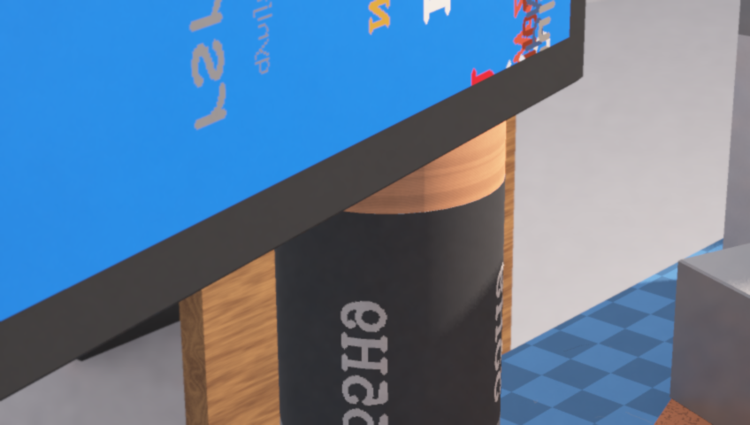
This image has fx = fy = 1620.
> does the spot at pixel [591, 39] exceed 800 cm in distance from the camera
No
> Next, the distance between the spot at pixel [363, 383] and the spot at pixel [136, 260]. In cm, please. No need to be exact.
17
> Is the spot at pixel [136, 260] set back farther from the camera than the spot at pixel [402, 288]?
No
> Could you estimate how far the spot at pixel [363, 383] is from the camera? In cm, please. No need to be exact.
39
> Depth reading at the spot at pixel [271, 386]? In cm, please. No need to be exact.
171
